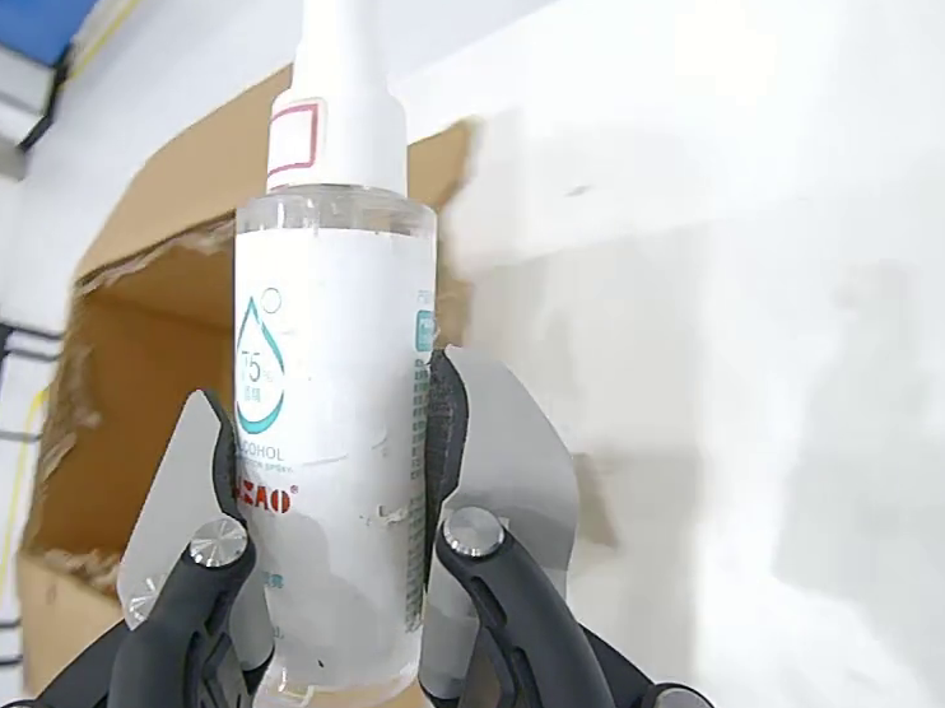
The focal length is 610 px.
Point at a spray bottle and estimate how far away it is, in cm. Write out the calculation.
Pixel: (336, 254)
Opposite edges: (236, 336), (434, 336)
Span in the image = 434 - 236 = 198 px
True span ≈ 3.6 cm
Depth = focal length · true span / span in the image = 610 · 3.6 / 198 = 11.1 cm
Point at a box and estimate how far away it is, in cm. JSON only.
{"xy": [150, 315], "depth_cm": 55.2}
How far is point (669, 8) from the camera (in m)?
0.348
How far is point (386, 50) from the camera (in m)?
1.673
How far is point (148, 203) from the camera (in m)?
0.466
